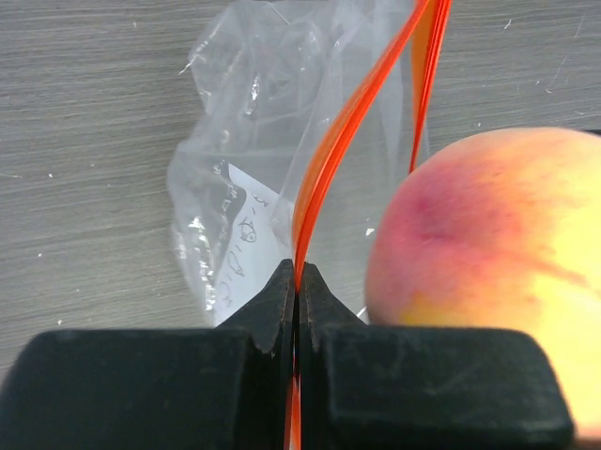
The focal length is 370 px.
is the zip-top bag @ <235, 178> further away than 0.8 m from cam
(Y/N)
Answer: N
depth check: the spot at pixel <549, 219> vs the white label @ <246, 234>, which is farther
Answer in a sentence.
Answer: Out of the spot at pixel <549, 219> and the white label @ <246, 234>, the one further from the camera is the white label @ <246, 234>.
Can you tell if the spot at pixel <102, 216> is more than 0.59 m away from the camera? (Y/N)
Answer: N
